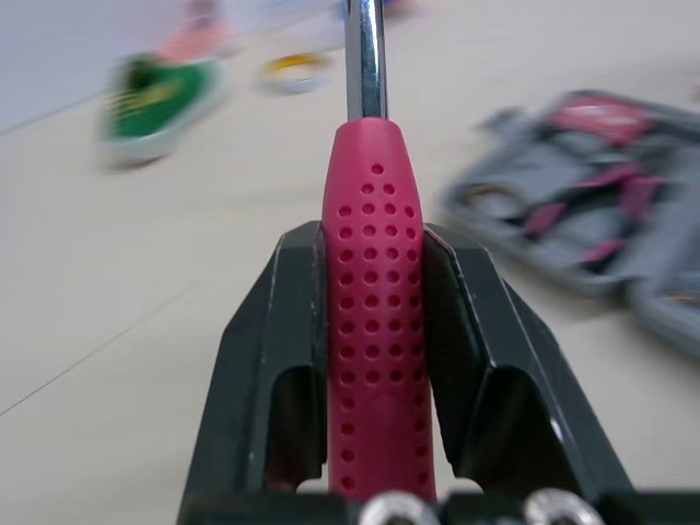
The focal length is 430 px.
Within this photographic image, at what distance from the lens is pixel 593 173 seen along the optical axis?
1.016 ft

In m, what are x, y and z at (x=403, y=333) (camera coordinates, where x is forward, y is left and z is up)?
(0.079, -0.010, -0.013)

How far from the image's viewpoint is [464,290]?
0.065m

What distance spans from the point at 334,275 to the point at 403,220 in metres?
0.017

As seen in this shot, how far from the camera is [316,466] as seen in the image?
0.065 meters

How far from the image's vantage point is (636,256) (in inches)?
10.26

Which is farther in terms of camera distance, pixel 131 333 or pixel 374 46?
pixel 131 333

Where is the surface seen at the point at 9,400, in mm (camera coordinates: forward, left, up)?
(266, 215, -88)

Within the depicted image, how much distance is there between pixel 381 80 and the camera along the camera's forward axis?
4.01 inches

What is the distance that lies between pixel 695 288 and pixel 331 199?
24.2cm

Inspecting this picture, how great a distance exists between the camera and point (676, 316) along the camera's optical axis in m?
0.219

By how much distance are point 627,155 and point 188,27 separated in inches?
19.91

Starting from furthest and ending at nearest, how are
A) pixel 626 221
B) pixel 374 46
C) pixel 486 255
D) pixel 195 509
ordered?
pixel 626 221 → pixel 374 46 → pixel 486 255 → pixel 195 509

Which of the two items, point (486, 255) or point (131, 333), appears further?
point (131, 333)

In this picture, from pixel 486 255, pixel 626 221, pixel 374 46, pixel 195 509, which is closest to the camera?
pixel 195 509

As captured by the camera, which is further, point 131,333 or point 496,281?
point 131,333

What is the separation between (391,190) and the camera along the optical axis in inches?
3.46

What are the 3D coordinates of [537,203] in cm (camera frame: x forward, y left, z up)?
(29.5, -12.9, 4.0)

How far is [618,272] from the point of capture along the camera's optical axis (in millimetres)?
253

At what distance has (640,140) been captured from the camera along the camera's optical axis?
327 millimetres

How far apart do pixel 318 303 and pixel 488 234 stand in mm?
236

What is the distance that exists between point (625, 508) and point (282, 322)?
0.160ft

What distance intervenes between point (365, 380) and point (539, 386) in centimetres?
3.1
